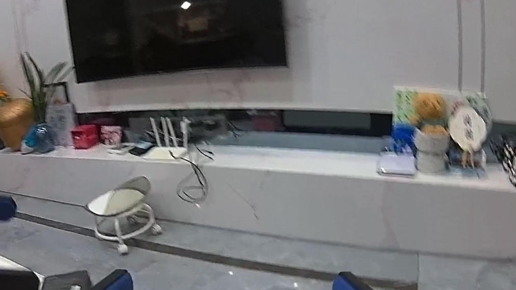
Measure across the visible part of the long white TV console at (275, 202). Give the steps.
True span ~ 39.3 cm
Endpoints: (272, 236), (282, 148)
Span in pixels = sqrt((282 - 272)**2 + (236 - 148)**2) = 89 px
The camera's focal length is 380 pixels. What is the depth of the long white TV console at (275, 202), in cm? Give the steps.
Depth = focal length * true span / span in pixels = 380 * 39.3 / 89 = 167.8 cm
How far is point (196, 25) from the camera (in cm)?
158.0
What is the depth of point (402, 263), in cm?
135.9
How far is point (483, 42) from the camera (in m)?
1.21
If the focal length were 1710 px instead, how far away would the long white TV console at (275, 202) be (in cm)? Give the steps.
Depth = focal length * true span / span in pixels = 1710 * 39.3 / 89 = 755.1 cm
